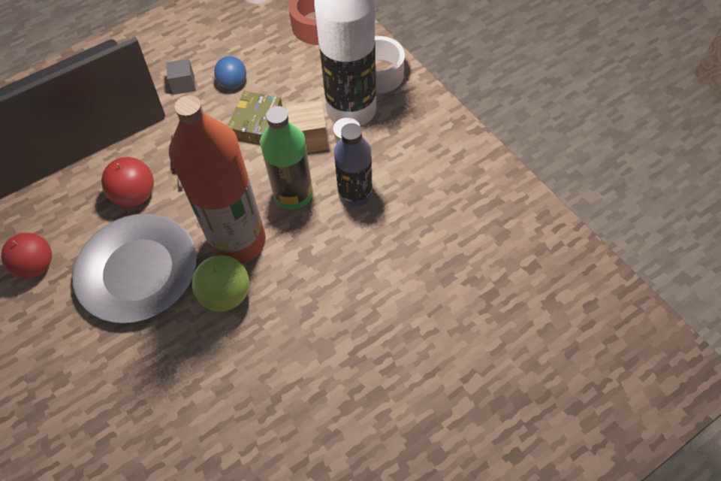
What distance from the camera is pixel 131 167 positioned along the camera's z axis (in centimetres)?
103.7

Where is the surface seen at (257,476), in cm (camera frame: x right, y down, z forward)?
(-13.4, 30.7, 86.8)

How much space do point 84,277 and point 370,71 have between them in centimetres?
54.4

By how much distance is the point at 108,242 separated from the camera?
1.04 m

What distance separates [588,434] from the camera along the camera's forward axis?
2.896 feet

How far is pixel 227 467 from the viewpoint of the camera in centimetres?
87.5

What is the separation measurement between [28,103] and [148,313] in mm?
345

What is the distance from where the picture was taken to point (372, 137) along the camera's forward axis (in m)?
1.14

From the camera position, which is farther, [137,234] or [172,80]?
[172,80]

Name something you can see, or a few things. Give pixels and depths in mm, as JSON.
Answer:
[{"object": "laptop", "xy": [73, 111], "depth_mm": 1025}]

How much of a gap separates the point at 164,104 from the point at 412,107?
44.3cm

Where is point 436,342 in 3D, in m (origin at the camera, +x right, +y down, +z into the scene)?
(0.109, 0.145, 0.953)

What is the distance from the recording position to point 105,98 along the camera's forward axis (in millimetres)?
1041

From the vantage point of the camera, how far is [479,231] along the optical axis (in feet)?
3.42

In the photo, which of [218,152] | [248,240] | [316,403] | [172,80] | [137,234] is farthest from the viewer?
[172,80]

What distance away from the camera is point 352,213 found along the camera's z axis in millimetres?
1067

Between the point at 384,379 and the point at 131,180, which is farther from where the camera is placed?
the point at 131,180

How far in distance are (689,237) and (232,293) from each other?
4.738 ft
